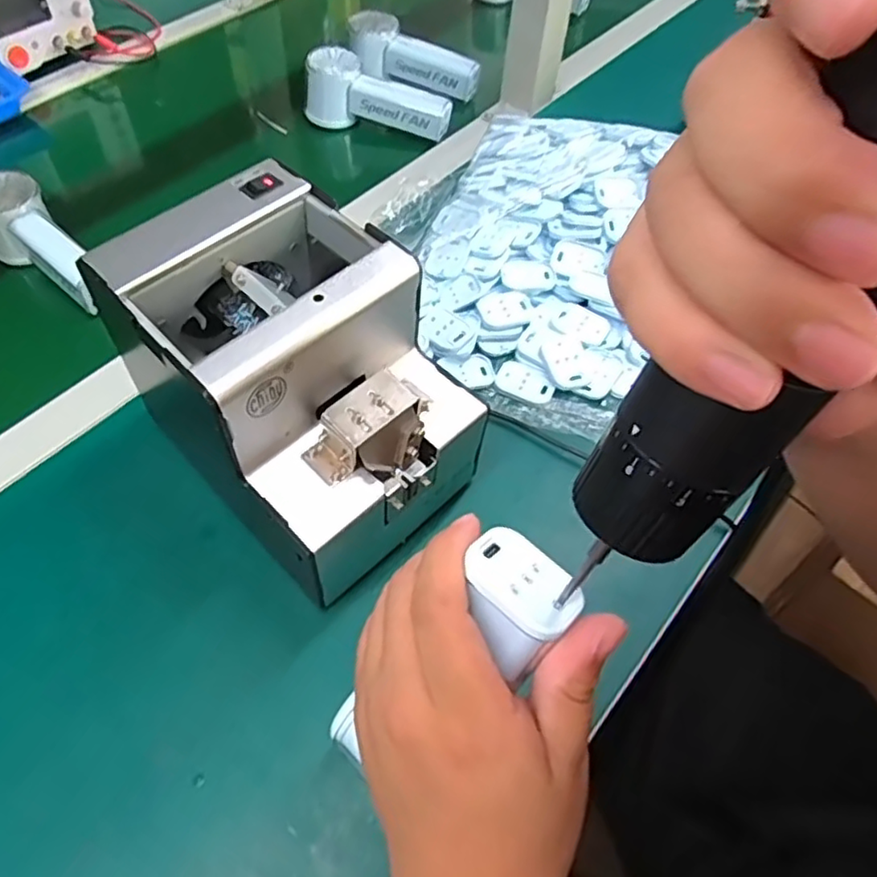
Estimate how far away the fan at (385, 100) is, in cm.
63.3
